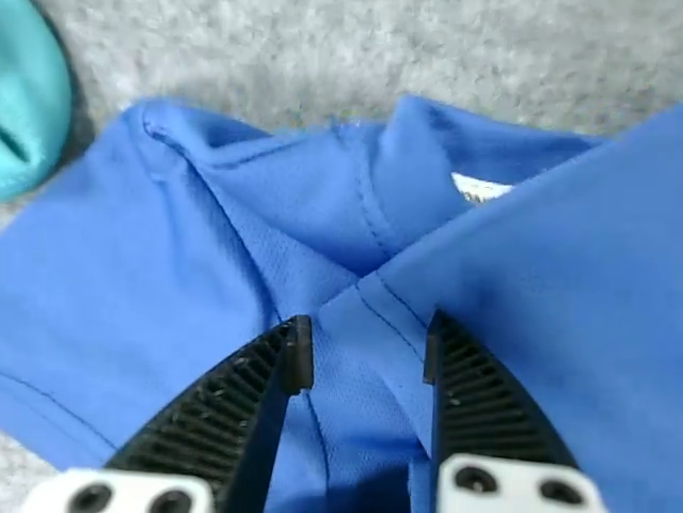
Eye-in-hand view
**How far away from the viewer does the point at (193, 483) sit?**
Its depth is about 73 mm.

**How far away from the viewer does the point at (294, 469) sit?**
Its depth is about 167 mm.

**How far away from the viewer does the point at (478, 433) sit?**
Its depth is about 86 mm.

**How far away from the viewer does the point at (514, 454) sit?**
Its depth is about 82 mm.

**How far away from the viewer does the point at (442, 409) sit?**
Its depth is about 92 mm.

